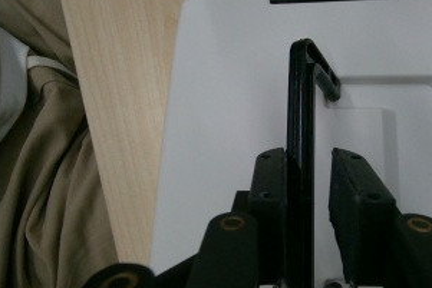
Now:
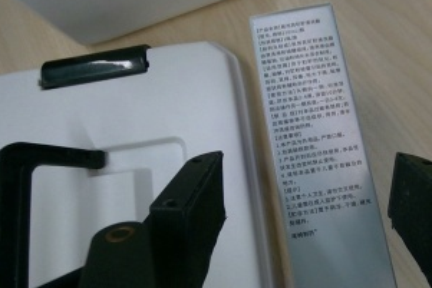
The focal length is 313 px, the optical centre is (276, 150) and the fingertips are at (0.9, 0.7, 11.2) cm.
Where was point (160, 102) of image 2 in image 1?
[415, 34]
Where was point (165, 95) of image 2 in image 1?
[423, 26]
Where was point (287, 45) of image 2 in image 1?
out of view
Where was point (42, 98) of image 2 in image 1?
[271, 13]
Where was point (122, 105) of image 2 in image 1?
[369, 31]
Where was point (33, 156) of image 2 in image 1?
[311, 63]
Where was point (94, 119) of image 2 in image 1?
[334, 44]
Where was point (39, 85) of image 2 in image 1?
out of view
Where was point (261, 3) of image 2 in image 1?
out of view
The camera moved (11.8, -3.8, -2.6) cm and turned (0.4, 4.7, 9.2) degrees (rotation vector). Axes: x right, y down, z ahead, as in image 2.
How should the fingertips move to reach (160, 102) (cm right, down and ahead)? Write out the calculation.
Match in image 1: (415, 34)
Lens distortion: small
With the camera's turn undone = (415, 34) rotated by (-0.4, -4.7, -9.2) degrees = (366, 22)
Disparity in x = 366 - 160 = 206 px
Pixels from centre = 366 - 276 = 90 px
Depth = (focal length · move right - pixels from centre · move ahead) / disparity = (313 · 11.8 - 90 · (-2.6)) / 206 = (3693.4 - (-234)) / 206 = 3927.4 / 206 = 19.1 cm
Right of the camera = (x - centre x) · depth / focal length = (160 - 276) · 19.1 / 313 = -7.1 cm
Down from the camera = (y - centre y) · depth / focal length = (102 - 150) · 19.1 / 313 = -2.9 cm
From the fingertips = (right, down, depth) - fingertips = (-7.1, -2.9, 19.1) - (0.9, 0.7, 11.2) = (-8.0, -3.6, 7.9) cm
Between the fingers? no
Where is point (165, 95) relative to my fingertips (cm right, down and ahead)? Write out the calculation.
Match in image 1: (423, 26)
Lens distortion: small
With the camera's turn undone = (423, 26) rotated by (-0.4, -4.7, -9.2) degrees = (372, 13)
Disparity in x = 372 - 165 = 207 px
Pixels from centre = 372 - 276 = 96 px
Depth = (focal length · move right - pixels from centre · move ahead) / disparity = (313 · 11.8 - 96 · (-2.6)) / 207 = (3693.4 - (-249.6)) / 207 = 3943 / 207 = 19.0 cm
Right of the camera = (x - centre x) · depth / focal length = (165 - 276) · 19.0 / 313 = -6.7 cm
Down from the camera = (y - centre y) · depth / focal length = (95 - 150) · 19.0 / 313 = -3.3 cm
From the fingertips = (right, down, depth) - fingertips = (-6.7, -3.3, 19.0) - (0.9, 0.7, 11.2) = (-7.6, -4.0, 7.8) cm
Between the fingers? no
